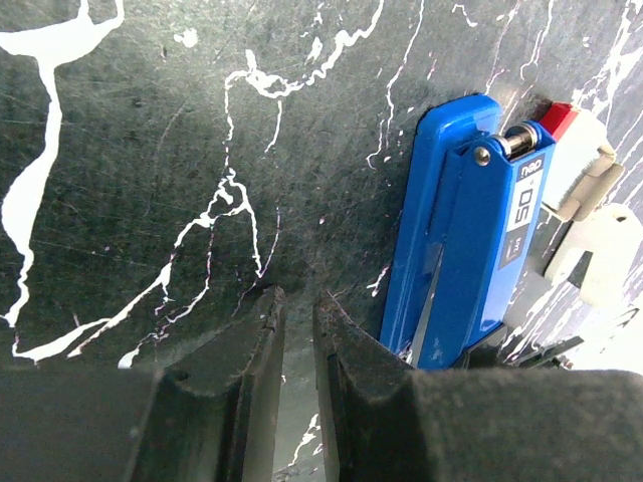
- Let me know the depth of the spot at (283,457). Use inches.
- 9.1 inches.
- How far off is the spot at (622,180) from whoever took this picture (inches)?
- 11.6 inches.
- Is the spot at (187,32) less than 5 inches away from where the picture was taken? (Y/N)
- Y.
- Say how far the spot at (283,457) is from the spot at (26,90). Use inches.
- 8.5 inches.
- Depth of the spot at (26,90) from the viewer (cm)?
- 7.5 centimetres.
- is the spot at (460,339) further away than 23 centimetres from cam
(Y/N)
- N.
